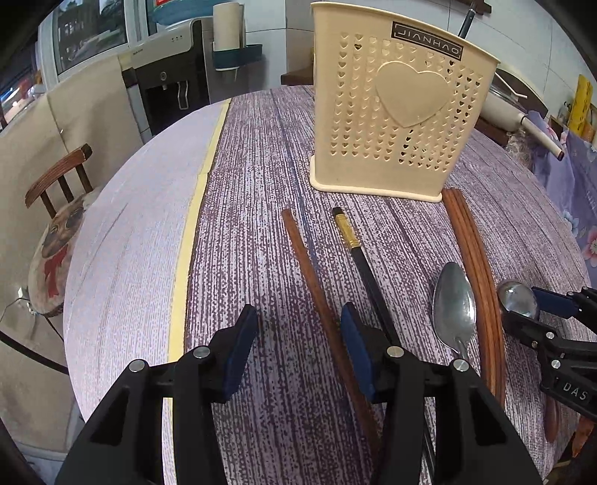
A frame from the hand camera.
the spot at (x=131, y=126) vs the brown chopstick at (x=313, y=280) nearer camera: the brown chopstick at (x=313, y=280)
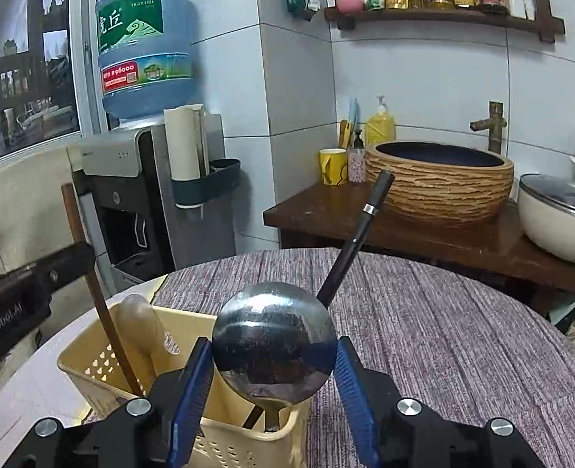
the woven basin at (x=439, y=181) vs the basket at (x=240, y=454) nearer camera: the basket
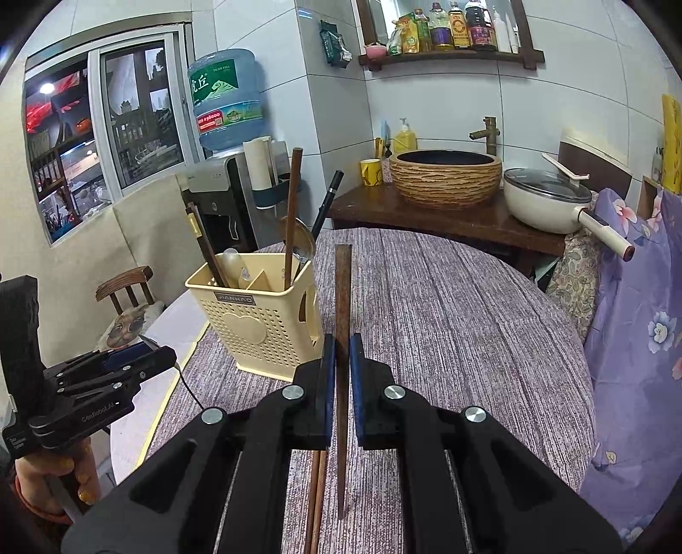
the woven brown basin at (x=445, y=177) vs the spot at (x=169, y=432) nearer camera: the spot at (x=169, y=432)
